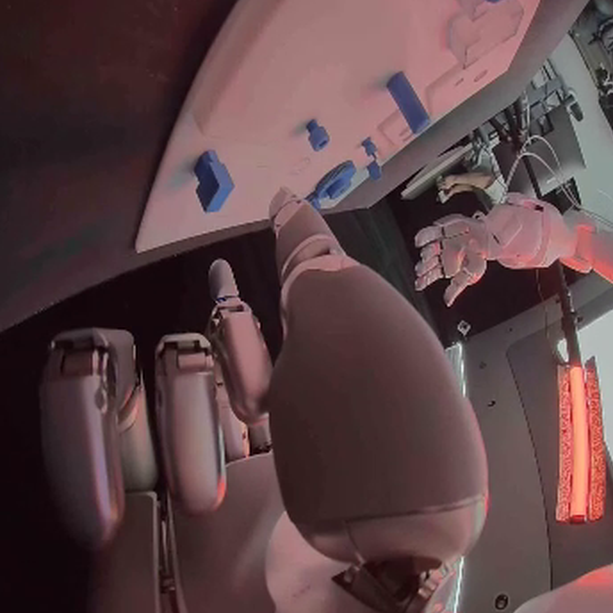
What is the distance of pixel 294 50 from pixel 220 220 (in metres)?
0.163

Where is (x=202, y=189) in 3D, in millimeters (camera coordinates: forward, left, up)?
(130, 62, 57)

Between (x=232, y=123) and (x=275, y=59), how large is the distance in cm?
3.5

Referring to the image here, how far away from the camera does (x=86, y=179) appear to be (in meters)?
0.085

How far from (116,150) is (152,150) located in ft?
0.070

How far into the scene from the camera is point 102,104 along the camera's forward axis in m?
0.065

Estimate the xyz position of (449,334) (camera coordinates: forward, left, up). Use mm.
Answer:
(2461, -1631, -243)

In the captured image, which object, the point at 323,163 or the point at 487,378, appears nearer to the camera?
the point at 323,163

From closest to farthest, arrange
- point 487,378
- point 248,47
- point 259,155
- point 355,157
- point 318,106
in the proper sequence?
1. point 248,47
2. point 318,106
3. point 259,155
4. point 355,157
5. point 487,378

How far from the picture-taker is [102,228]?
121 millimetres

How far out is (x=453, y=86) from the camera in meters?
0.208

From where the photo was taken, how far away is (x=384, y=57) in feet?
0.378

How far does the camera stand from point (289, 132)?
14.3 centimetres

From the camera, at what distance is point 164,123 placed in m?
0.098

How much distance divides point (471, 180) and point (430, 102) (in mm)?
1652

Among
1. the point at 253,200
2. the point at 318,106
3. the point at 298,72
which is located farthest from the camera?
the point at 253,200

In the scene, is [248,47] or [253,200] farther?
[253,200]

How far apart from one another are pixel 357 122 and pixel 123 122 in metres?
0.183

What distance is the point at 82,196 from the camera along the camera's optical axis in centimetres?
9.1

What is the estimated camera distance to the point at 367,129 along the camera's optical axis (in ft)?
0.740

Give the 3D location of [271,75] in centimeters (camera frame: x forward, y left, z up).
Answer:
(9.1, 1.5, 8.6)

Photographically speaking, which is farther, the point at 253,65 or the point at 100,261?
the point at 100,261

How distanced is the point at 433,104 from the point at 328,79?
209mm
